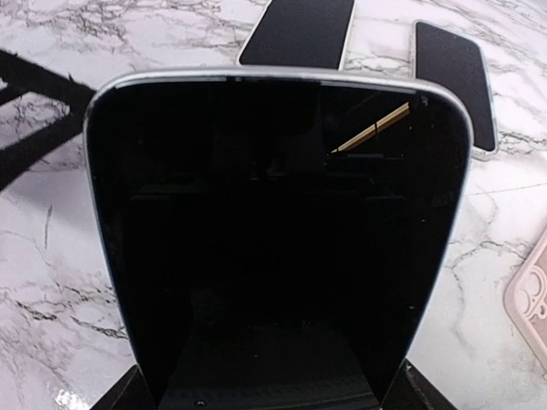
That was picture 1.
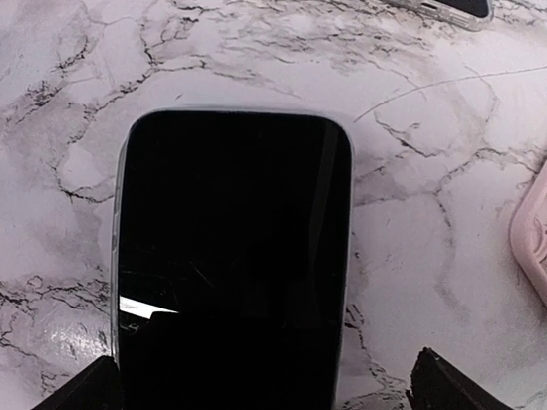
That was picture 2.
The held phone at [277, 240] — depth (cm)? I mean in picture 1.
6.9

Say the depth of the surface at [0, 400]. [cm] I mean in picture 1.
12.8

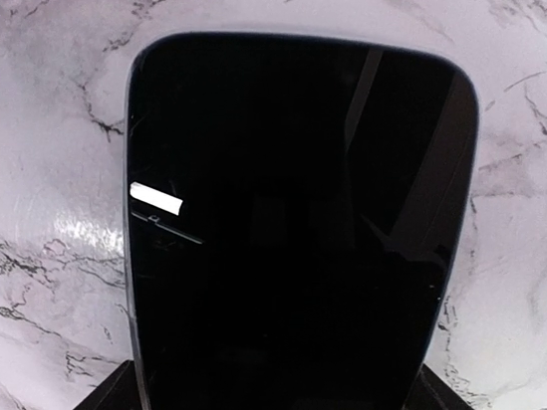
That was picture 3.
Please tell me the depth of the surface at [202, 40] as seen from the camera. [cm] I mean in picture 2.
12.6

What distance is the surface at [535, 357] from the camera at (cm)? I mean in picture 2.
12.1

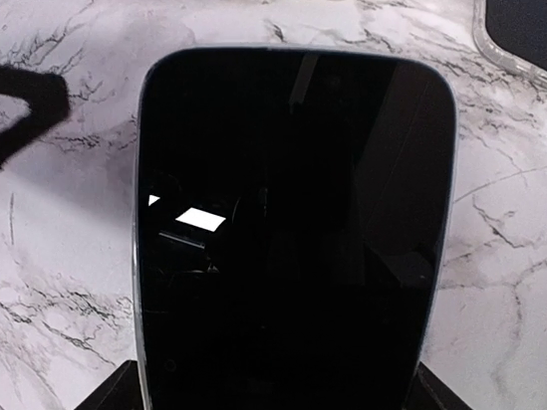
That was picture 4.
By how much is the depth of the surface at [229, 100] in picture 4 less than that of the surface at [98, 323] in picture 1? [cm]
8.7

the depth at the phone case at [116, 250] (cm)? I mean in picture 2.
9.7

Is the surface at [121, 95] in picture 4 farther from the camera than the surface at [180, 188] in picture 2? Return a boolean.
True

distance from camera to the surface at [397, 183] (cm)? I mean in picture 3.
8.3

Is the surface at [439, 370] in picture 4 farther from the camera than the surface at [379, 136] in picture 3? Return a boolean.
True

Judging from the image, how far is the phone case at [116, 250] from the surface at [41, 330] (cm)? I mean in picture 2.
5.6

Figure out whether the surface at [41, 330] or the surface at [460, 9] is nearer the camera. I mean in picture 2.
surface at [41, 330]

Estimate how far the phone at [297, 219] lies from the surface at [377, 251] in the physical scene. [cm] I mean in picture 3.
2.3

